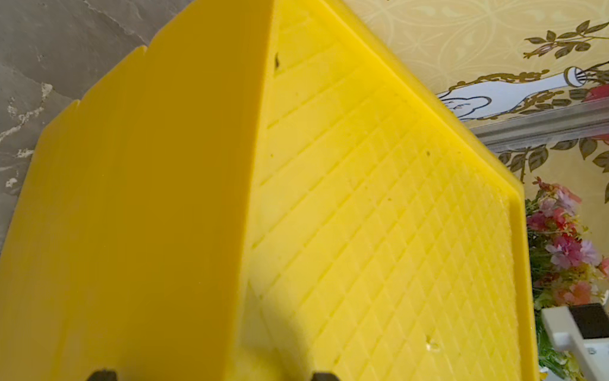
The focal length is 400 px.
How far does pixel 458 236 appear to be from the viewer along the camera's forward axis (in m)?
0.182

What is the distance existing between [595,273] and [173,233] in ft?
1.987

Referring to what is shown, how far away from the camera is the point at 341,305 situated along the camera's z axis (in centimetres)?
11.4

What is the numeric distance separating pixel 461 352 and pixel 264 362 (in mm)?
101

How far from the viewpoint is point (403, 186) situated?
156 mm

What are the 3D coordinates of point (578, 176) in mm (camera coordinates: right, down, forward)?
(427, -24, 781)

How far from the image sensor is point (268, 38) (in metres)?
0.100

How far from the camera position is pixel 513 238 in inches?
9.02

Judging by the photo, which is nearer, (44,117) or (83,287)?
(83,287)

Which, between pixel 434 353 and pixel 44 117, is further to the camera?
pixel 44 117

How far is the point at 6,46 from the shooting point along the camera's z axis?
22.5 centimetres

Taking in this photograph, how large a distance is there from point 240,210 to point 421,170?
102 mm

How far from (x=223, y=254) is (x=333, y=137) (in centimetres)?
5.7

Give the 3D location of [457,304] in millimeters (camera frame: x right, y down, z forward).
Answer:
(53, 39, 169)

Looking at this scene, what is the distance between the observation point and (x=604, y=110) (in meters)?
0.753

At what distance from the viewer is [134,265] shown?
0.103 metres

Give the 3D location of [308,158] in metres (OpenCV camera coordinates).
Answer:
(0.000, -0.009, 0.115)

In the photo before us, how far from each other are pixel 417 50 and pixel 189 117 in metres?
0.571

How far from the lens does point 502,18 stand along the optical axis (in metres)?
0.569

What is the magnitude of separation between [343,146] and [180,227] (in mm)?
59

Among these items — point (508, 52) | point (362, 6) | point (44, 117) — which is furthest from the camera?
point (508, 52)

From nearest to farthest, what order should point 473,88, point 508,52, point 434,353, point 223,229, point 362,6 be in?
point 223,229 < point 434,353 < point 362,6 < point 508,52 < point 473,88
